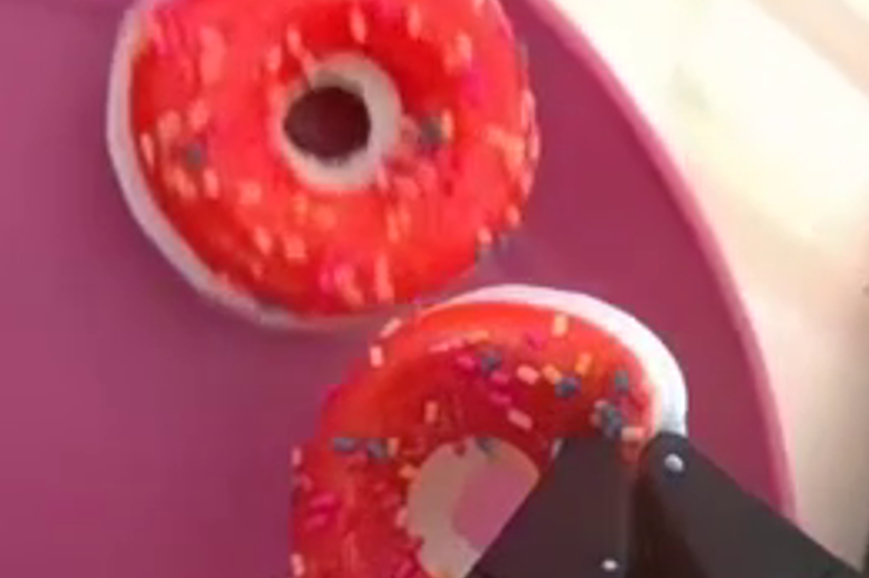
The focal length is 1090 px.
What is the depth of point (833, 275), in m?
0.195
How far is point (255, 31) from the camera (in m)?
0.120
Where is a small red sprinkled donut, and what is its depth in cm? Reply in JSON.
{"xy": [322, 101], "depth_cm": 12.9}
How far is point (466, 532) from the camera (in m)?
0.118
